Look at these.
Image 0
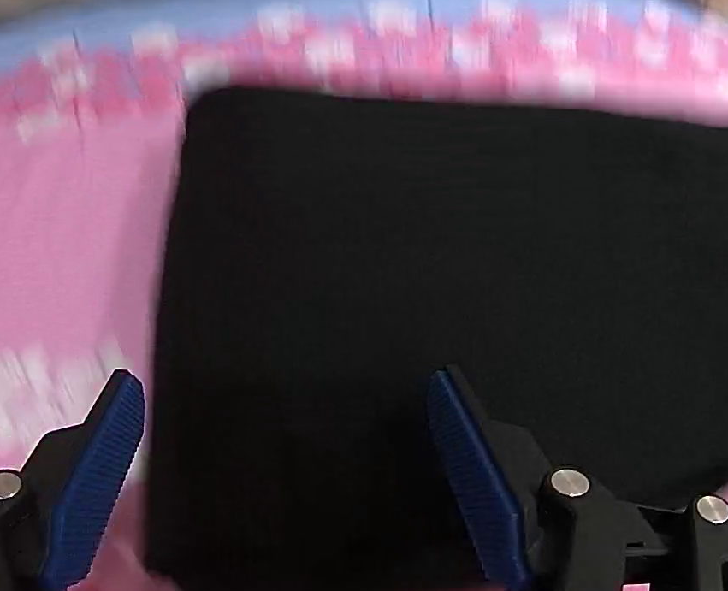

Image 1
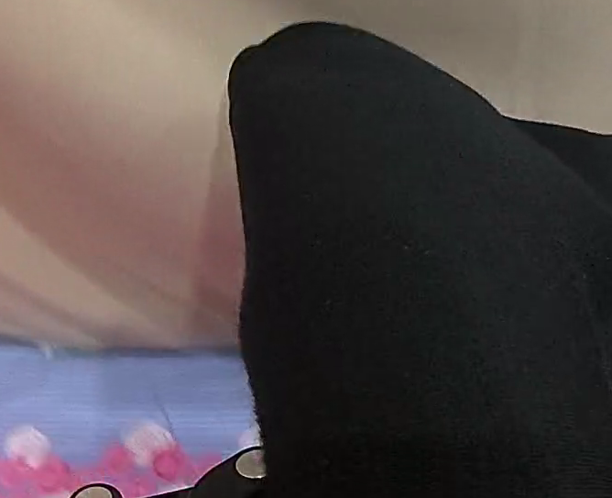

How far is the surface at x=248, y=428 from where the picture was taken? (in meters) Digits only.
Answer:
0.390
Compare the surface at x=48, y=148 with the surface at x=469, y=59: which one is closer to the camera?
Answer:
surface at x=469, y=59
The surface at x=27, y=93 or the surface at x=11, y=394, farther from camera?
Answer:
surface at x=11, y=394
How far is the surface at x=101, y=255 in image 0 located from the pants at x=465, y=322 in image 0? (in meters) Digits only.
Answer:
0.175
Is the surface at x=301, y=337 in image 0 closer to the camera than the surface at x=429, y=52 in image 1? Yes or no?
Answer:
yes
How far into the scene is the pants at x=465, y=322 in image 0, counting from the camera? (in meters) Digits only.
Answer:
0.160
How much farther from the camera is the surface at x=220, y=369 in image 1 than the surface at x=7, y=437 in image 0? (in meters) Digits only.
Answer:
0.266
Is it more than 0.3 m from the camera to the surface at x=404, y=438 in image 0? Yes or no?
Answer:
no
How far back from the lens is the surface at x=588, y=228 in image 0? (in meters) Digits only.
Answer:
0.181
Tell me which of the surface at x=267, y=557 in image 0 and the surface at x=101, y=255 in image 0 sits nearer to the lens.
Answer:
surface at x=267, y=557 in image 0
